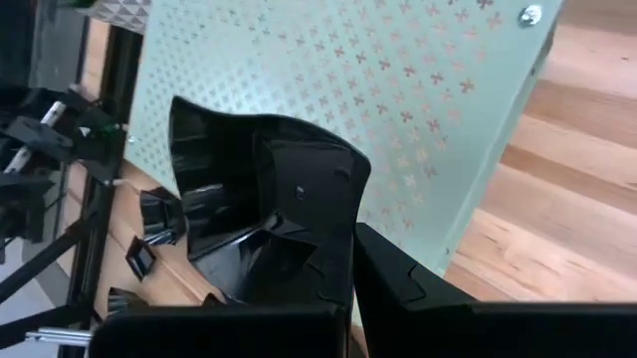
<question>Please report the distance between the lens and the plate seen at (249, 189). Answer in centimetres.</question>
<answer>About 14.6 centimetres.</answer>
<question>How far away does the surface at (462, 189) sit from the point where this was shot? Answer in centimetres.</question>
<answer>About 16.8 centimetres.</answer>
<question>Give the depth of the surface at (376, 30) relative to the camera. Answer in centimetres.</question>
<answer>About 18.7 centimetres.</answer>
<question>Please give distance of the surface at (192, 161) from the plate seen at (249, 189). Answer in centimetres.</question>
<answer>About 3.1 centimetres.</answer>
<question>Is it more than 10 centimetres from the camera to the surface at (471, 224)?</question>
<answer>Yes.</answer>
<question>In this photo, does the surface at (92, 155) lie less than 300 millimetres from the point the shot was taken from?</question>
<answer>No.</answer>
